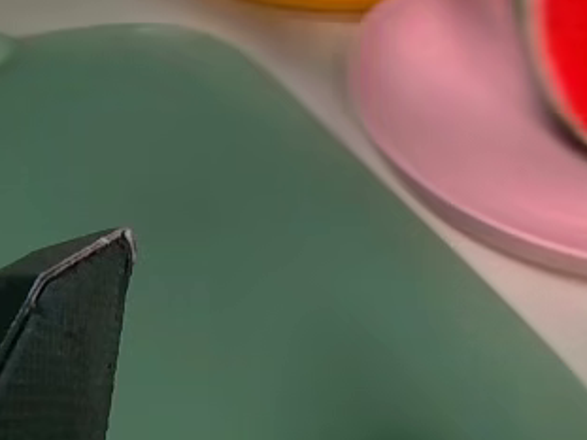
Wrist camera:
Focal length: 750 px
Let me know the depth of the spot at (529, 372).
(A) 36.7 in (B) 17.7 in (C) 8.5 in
C
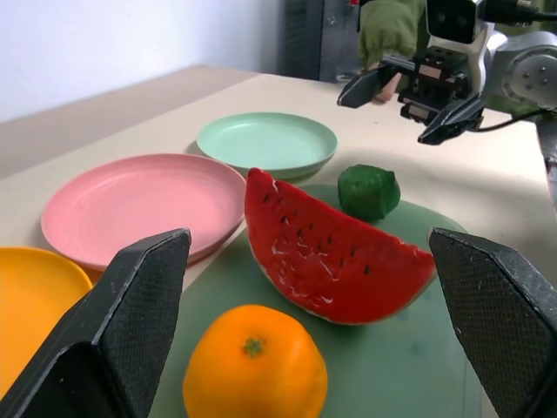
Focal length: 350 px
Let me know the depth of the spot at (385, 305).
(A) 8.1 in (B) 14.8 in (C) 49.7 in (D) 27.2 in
A
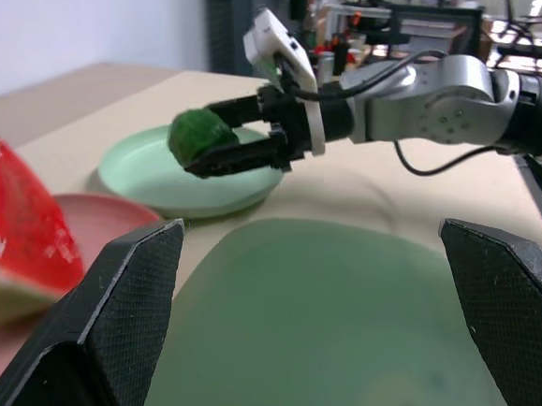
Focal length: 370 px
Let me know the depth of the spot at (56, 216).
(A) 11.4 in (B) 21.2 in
A
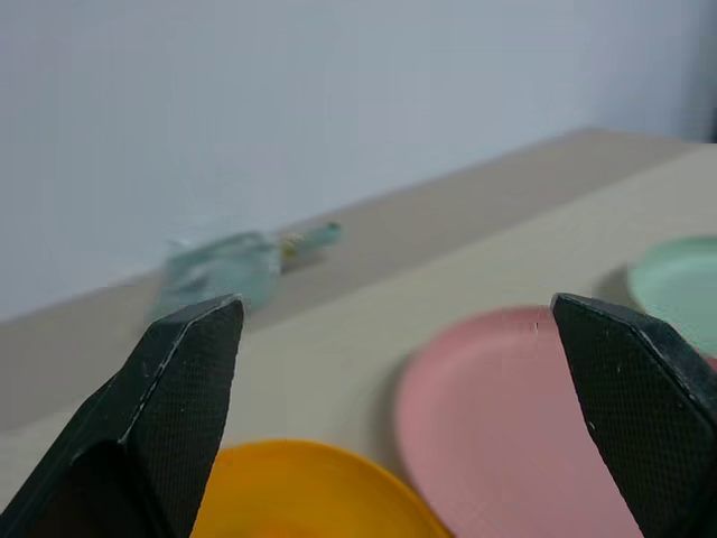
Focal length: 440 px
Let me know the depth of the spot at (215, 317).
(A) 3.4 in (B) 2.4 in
A
